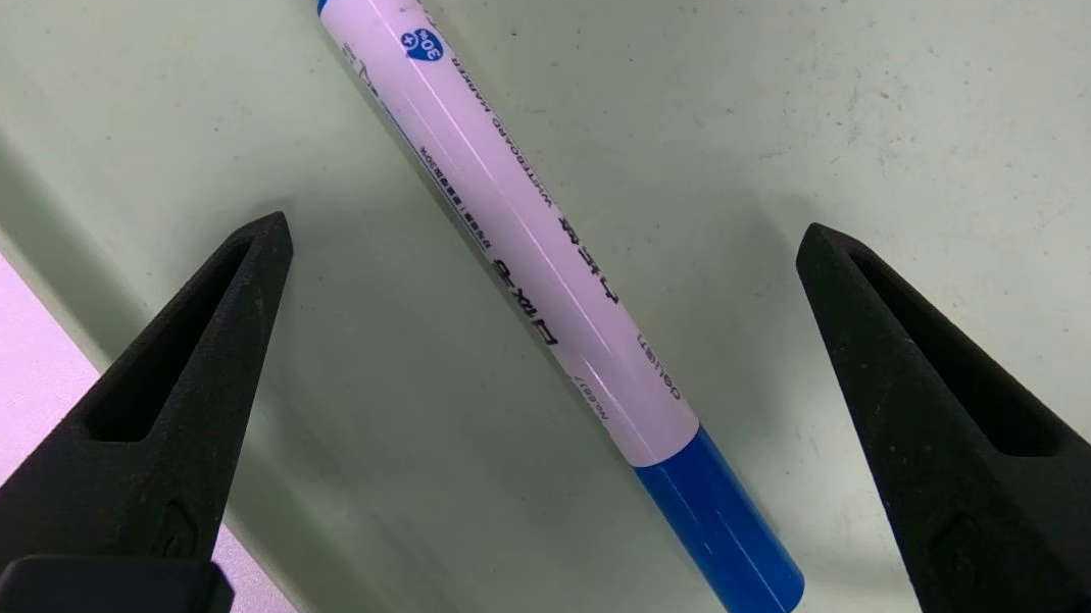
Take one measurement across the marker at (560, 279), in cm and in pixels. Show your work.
Real size: about 1.6 cm
Opposite edges: (519, 307), (592, 259)
Size in the image = sqrt((592 - 519)^2 + (307 - 259)^2) = 87 px
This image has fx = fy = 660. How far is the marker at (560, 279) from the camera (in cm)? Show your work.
Distance from the camera = focal length * real size / size in the image = 660 * 1.6 / 87 = 12.1 cm
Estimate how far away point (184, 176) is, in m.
0.125
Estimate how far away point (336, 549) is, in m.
0.132
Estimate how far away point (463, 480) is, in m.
0.133
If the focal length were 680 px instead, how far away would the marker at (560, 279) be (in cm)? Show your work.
Distance from the camera = focal length * real size / size in the image = 680 * 1.6 / 87 = 12.5 cm
